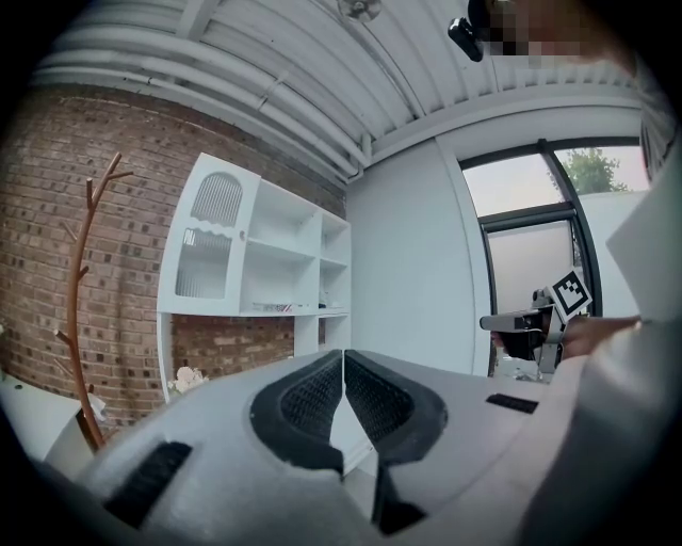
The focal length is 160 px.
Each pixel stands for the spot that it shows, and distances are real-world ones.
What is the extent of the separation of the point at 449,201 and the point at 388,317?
1.006 metres

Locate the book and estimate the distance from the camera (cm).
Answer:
(274,307), 76.1 cm

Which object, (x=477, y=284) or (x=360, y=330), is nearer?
(x=477, y=284)

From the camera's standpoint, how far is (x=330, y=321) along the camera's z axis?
45.63 inches

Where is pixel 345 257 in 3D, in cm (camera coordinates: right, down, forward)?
(3.5, -10.6, 114.9)

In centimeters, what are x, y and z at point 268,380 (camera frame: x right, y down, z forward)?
(-3.6, 5.4, 6.7)

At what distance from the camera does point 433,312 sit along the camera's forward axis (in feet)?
3.240

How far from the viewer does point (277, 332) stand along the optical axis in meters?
0.993

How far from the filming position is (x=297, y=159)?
129.5 cm

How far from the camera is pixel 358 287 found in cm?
146.1

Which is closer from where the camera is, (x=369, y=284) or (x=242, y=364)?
(x=242, y=364)

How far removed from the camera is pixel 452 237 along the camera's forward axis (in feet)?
3.188

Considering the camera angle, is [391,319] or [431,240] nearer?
[431,240]

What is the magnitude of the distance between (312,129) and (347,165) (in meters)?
0.446

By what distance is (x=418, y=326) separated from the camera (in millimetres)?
1038

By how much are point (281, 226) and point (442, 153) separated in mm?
1458

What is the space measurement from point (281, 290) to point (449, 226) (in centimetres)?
122.9

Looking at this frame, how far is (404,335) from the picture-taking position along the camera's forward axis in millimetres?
1092
